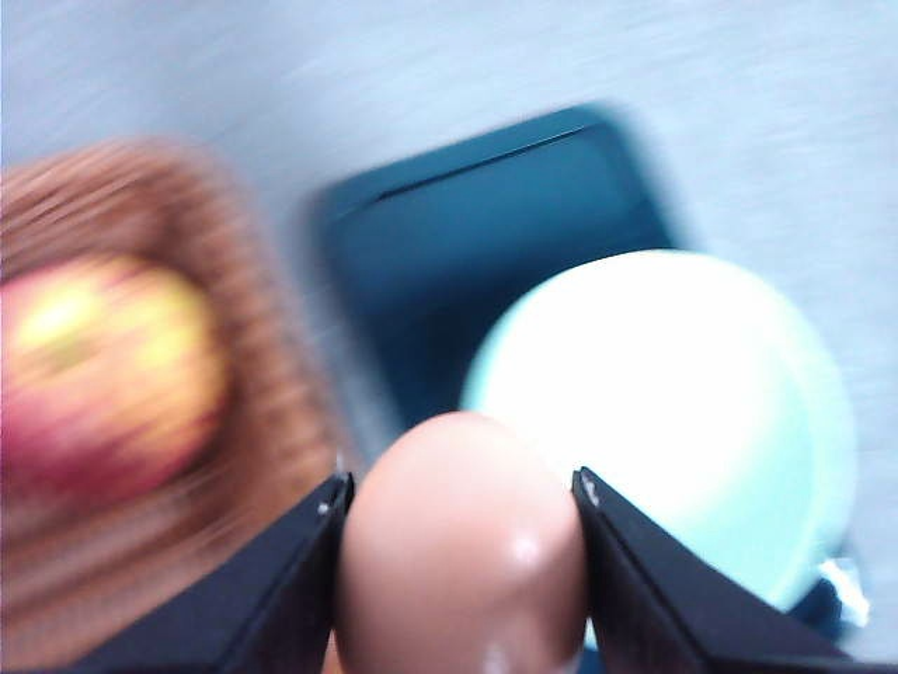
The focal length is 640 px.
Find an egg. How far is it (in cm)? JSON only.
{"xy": [462, 548], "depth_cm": 9.4}
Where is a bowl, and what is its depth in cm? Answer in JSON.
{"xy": [677, 424], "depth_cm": 28.1}
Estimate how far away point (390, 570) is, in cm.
9.6
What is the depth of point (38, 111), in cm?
27.1
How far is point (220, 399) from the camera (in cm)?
22.2
